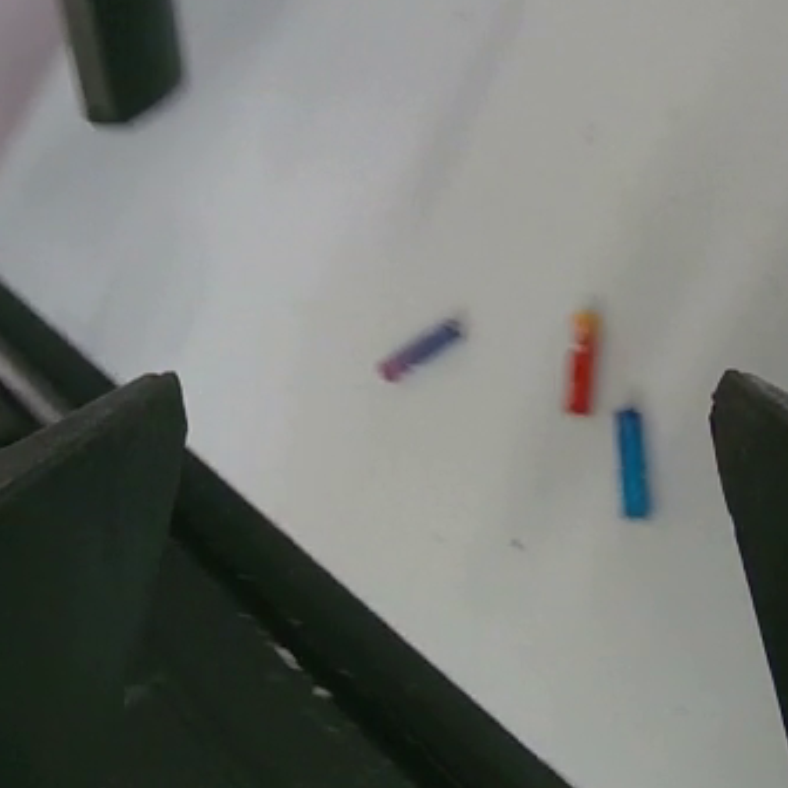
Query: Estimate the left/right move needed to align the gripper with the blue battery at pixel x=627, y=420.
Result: right by 7.0 centimetres
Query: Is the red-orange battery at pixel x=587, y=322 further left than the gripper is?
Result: no
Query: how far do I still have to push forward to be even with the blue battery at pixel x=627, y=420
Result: 10.7 centimetres
